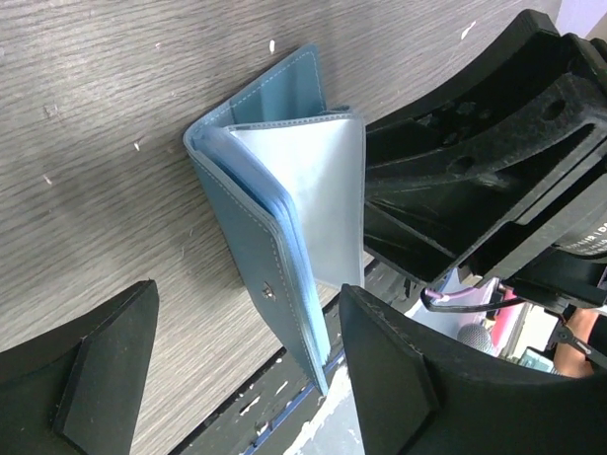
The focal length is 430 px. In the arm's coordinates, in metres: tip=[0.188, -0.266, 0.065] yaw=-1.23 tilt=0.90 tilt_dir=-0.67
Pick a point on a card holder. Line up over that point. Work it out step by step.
Card holder: at (270, 197)
Going straight down, the gripper lands at: (155, 244)
Error right in the picture ≈ 0.000 m
Error up in the picture ≈ 0.037 m
Picture right, in the arm's axes = (cos(yaw), sin(yaw)) = (cos(-1.23), sin(-1.23)) = (0.334, -0.942)
Picture up, in the arm's axes = (-sin(yaw), cos(yaw)) = (0.942, 0.334)
Move = error right × picture right + error up × picture up = 0.000 × (0.334, -0.942) + 0.037 × (0.942, 0.334) = (0.035, 0.012) m
New position = tip + move = (0.188, -0.266) + (0.035, 0.012) = (0.223, -0.254) m
Length of the move = √(0.035² + 0.012²) = 0.037 m
Lined up already (within 0.02 m)? 0.037 ≥ 0.02, so no
